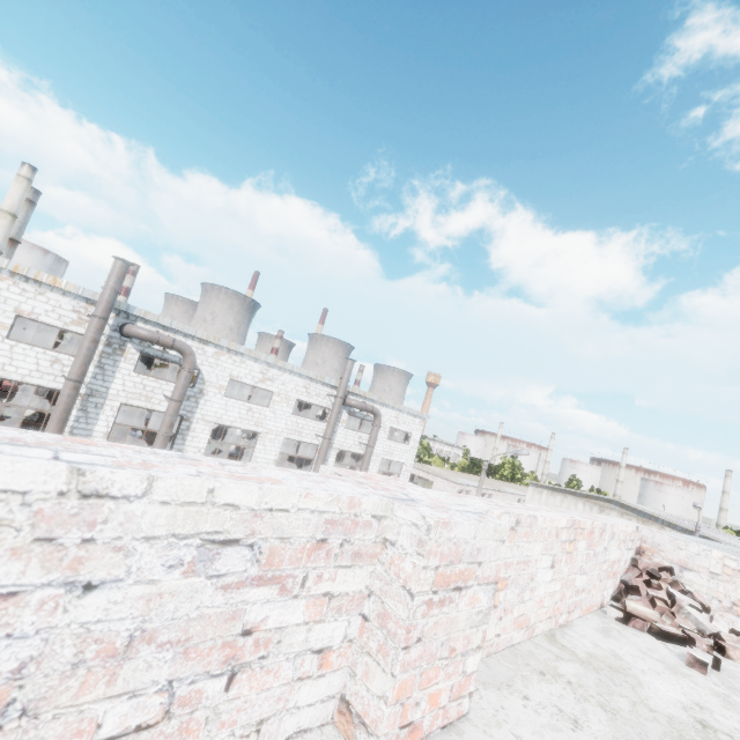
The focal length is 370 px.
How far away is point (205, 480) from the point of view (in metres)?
0.96

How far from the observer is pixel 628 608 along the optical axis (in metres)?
3.53

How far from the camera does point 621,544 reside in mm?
3787

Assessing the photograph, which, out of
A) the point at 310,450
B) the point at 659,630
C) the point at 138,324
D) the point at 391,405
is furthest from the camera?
the point at 310,450

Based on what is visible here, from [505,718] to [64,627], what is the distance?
179cm

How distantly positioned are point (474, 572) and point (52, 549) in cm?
139

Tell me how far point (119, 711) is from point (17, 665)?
27 centimetres

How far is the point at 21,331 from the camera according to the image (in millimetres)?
28156

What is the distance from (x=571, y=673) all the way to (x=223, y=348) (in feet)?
67.2

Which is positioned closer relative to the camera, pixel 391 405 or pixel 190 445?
pixel 190 445

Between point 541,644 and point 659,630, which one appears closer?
point 541,644

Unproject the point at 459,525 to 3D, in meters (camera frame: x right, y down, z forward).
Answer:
(0.34, 0.59, 1.40)

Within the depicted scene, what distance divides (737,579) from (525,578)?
320 cm

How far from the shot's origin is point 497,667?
2.00 meters

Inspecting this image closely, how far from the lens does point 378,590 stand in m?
1.36

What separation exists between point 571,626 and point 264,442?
21.1 m

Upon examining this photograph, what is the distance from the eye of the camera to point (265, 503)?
1.08m

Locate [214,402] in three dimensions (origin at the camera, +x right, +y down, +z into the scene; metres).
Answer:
(-8.47, 1.80, 20.16)

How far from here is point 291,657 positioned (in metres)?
1.18

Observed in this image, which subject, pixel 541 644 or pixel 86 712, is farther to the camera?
pixel 541 644

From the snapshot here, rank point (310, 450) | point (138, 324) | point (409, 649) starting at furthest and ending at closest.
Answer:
1. point (310, 450)
2. point (138, 324)
3. point (409, 649)

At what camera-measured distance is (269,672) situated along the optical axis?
1.14m

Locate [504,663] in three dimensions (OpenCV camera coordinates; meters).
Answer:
(0.75, 1.63, 2.06)
